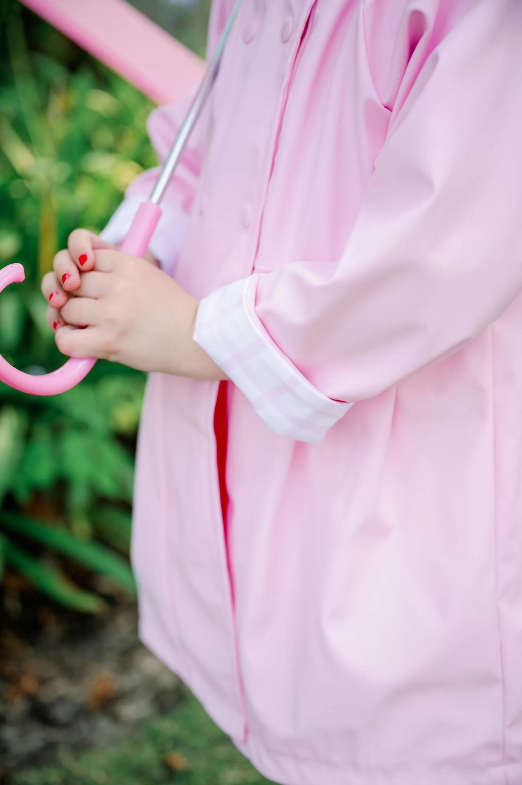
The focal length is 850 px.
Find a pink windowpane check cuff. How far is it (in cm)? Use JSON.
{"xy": [261, 366], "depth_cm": 48.3}
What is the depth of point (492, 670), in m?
0.516
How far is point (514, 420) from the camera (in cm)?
49.8
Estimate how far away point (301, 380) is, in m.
0.474
